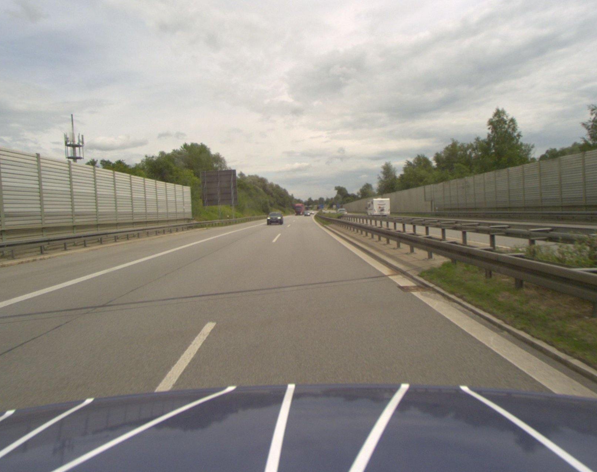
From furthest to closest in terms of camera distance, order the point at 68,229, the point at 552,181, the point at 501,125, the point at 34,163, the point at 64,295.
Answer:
the point at 501,125 > the point at 552,181 > the point at 68,229 > the point at 34,163 > the point at 64,295

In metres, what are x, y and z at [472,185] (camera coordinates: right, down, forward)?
(18.79, -5.50, 36.73)

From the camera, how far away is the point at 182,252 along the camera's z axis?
1402cm

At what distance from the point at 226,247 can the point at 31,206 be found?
8.17m

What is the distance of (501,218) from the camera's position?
98.3 ft

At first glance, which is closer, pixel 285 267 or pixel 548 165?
pixel 285 267

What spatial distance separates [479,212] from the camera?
3557 cm

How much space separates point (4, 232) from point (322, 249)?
39.6 ft

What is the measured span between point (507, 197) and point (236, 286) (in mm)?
30963

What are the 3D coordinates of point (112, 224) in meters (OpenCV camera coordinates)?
(-10.91, -0.70, 19.42)

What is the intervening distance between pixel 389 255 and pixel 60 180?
15120 mm

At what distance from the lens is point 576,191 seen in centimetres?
2289

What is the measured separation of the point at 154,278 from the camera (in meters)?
8.65

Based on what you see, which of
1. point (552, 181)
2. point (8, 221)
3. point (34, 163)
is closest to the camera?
point (8, 221)

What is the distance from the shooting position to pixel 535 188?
1060 inches

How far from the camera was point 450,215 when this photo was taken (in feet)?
139

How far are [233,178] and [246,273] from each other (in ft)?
158

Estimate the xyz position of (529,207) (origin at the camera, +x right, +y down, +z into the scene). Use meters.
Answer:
(18.70, -2.41, 27.65)

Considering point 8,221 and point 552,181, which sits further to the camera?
point 552,181

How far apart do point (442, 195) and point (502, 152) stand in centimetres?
905

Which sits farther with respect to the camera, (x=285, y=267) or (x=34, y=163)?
(x=34, y=163)

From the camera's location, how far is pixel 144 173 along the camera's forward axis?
1489 inches

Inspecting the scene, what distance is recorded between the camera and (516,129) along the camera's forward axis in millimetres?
42587
